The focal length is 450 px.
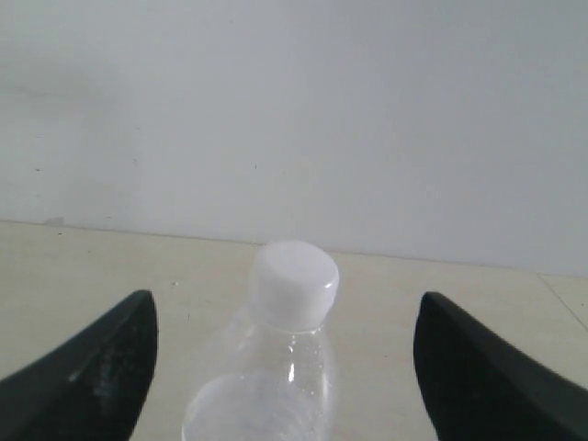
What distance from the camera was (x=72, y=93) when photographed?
1.422 ft

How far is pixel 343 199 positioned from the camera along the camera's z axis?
1.706ft

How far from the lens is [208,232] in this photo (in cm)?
53.0

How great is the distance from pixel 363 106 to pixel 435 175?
0.12 meters

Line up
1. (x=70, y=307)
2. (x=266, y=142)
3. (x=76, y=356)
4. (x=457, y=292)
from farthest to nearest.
(x=457, y=292)
(x=266, y=142)
(x=70, y=307)
(x=76, y=356)

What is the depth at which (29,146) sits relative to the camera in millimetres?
456

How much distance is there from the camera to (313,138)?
0.48 m

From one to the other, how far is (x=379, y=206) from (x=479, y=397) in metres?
0.45

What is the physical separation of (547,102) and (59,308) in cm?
51.4

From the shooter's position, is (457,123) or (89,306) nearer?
(89,306)

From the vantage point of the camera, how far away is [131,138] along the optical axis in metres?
0.46

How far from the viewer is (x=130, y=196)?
49.5 cm

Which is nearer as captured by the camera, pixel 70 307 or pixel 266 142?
pixel 70 307

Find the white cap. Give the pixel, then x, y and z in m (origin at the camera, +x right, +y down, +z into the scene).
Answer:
[295, 283], at (0.001, 0.028, 0.155)

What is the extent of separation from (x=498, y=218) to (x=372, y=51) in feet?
0.86

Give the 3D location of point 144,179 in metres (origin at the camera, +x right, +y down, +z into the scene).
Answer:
(-0.159, -0.023, 0.487)

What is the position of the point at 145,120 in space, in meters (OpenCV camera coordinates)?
(-0.147, -0.080, 0.453)

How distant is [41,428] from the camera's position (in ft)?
0.21
